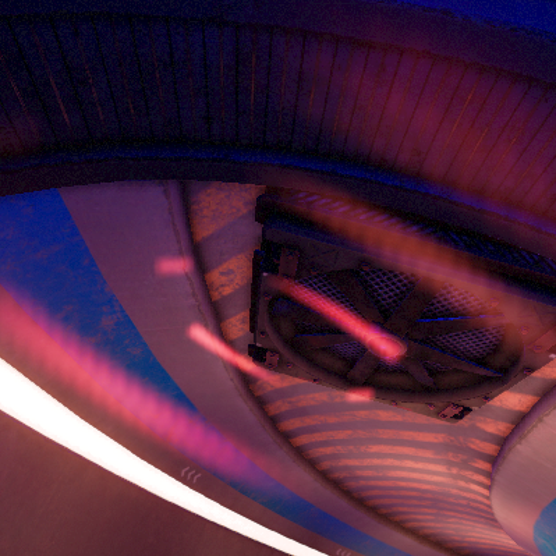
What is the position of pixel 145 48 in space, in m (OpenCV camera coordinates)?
(-1.48, -2.50, 5.39)

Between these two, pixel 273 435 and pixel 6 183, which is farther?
pixel 273 435

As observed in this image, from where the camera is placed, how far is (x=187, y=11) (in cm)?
486

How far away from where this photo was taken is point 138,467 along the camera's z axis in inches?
576

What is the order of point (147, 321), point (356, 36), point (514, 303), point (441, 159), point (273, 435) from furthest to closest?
point (273, 435)
point (147, 321)
point (514, 303)
point (441, 159)
point (356, 36)

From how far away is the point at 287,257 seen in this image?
732 centimetres

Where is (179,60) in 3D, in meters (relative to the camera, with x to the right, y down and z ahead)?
(-1.14, -2.43, 5.54)

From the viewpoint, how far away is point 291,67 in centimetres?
559

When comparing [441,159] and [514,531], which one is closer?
[441,159]

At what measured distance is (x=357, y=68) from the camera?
5.50m

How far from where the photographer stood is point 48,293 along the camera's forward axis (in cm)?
844

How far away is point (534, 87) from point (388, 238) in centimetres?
257

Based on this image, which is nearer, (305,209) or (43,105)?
(43,105)

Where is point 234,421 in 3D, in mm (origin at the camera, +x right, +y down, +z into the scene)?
(-1551, 5203, 15384)

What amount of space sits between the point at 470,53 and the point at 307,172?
234 cm

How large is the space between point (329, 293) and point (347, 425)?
919 centimetres

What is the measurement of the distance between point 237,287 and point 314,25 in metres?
6.22

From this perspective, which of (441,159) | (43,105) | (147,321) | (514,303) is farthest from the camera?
(147,321)

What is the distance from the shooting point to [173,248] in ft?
27.6

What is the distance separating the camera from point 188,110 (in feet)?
19.9

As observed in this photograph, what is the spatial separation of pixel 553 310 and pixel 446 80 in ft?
12.4

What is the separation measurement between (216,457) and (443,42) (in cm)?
1623

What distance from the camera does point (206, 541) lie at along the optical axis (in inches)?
716
